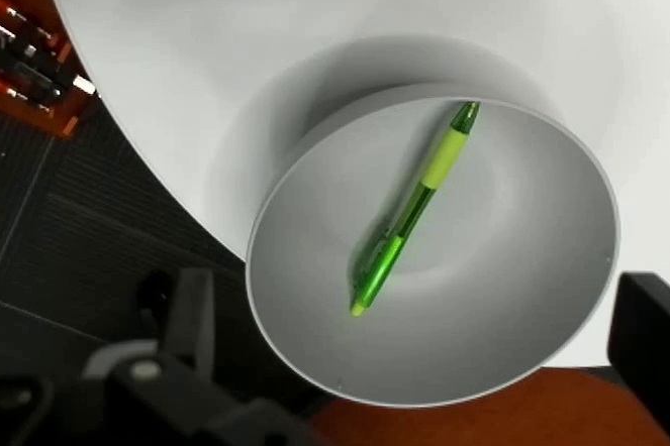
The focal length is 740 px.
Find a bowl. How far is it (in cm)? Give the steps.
Location: (504, 266)
Edges: (344, 397), (519, 107)
Size in the image = sqrt((519 - 344)^2 + (397 - 107)^2) = 339 px
Real size: about 16.1 cm
Distance = focal length * real size / size in the image = 740 * 16.1 / 339 = 35.1 cm
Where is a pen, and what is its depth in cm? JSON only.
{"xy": [379, 261], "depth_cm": 37.4}
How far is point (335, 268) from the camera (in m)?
0.393
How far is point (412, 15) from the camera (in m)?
0.342
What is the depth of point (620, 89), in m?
0.363
